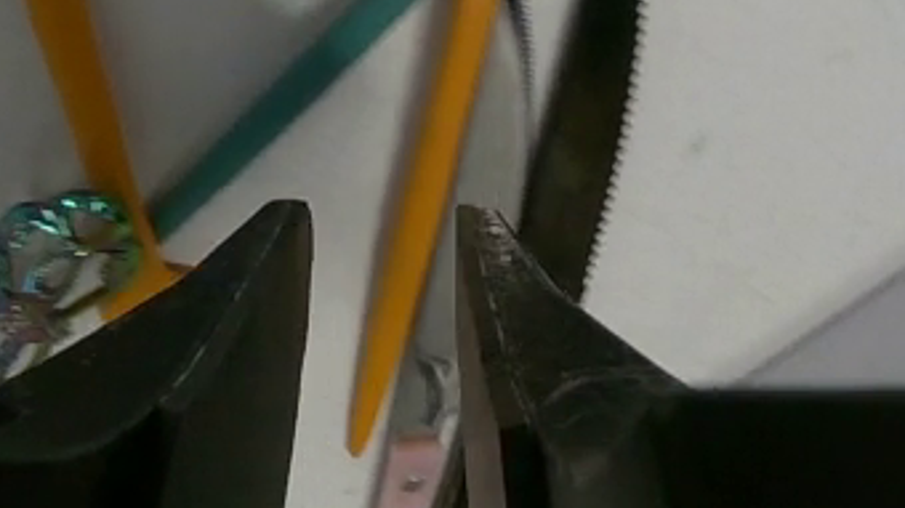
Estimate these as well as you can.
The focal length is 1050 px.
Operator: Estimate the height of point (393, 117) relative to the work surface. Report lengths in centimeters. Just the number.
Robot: 0.0
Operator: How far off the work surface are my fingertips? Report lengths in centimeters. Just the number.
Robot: 4.5
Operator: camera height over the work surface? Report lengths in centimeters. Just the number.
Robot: 15.8
